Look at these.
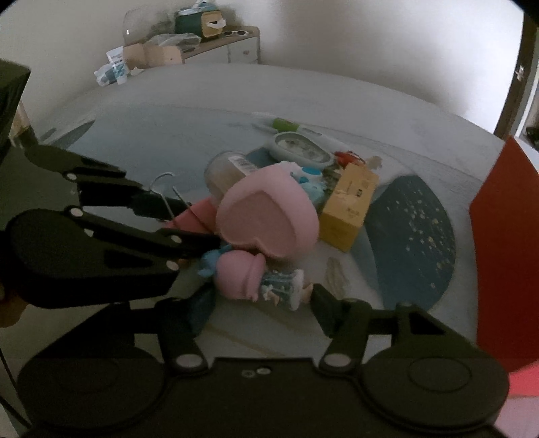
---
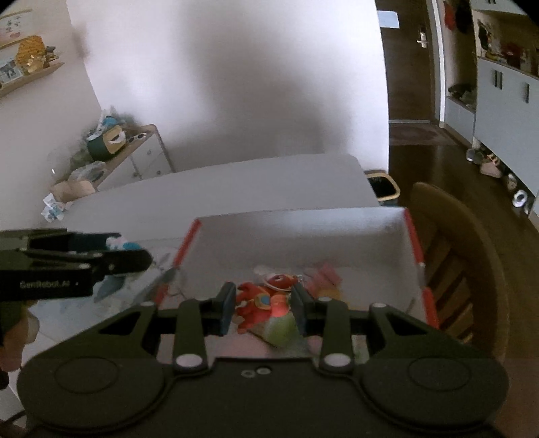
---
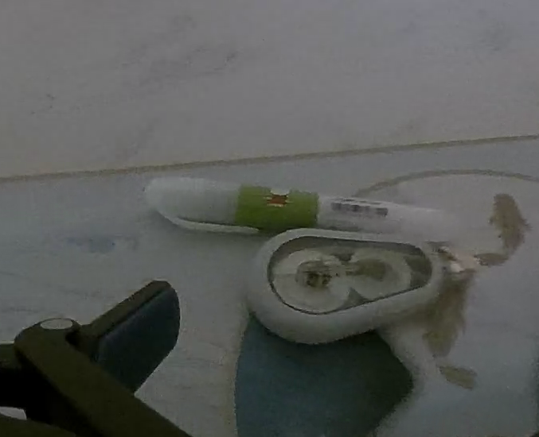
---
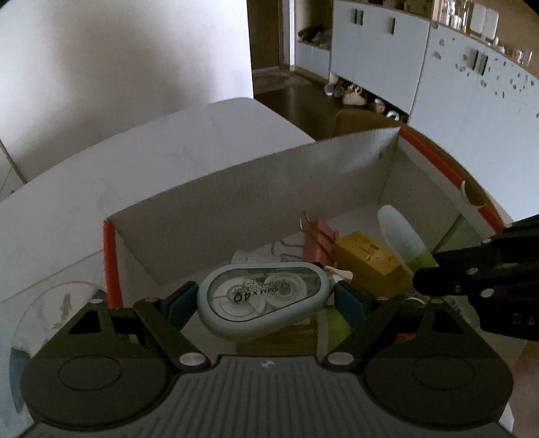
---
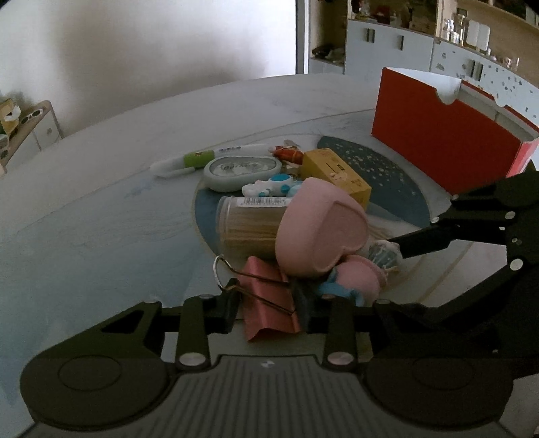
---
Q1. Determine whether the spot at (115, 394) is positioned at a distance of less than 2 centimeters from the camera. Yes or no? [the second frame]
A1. No

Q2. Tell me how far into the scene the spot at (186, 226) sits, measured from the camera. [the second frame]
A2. 50 centimeters

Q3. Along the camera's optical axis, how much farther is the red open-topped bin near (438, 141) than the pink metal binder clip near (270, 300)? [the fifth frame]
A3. 11 centimeters

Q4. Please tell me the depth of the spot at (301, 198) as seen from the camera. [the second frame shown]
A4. 55 centimeters

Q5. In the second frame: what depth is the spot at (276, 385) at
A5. 5 centimeters

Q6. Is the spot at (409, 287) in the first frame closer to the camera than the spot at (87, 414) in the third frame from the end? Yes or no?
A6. No

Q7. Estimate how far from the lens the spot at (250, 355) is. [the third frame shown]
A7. 23 centimeters

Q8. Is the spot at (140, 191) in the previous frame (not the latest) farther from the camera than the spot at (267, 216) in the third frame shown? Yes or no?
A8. Yes

